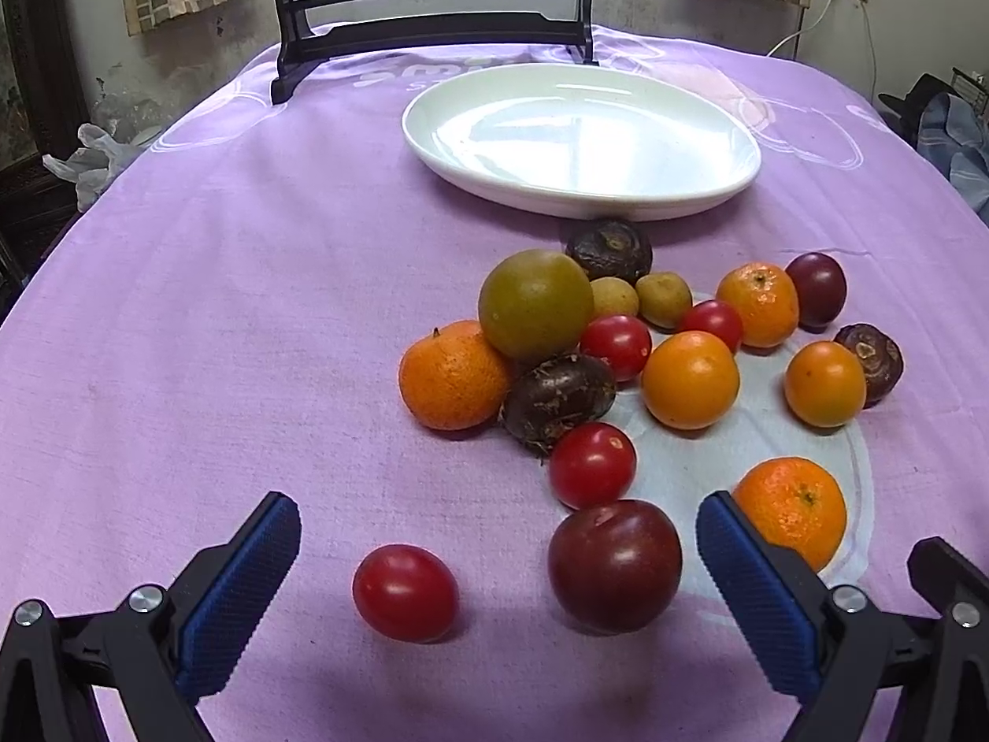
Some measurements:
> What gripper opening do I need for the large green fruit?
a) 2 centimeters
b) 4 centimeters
b
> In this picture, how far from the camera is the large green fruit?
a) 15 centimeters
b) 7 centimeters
a
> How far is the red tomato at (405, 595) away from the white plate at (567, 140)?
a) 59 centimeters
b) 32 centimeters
b
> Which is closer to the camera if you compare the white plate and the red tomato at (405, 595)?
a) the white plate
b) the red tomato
b
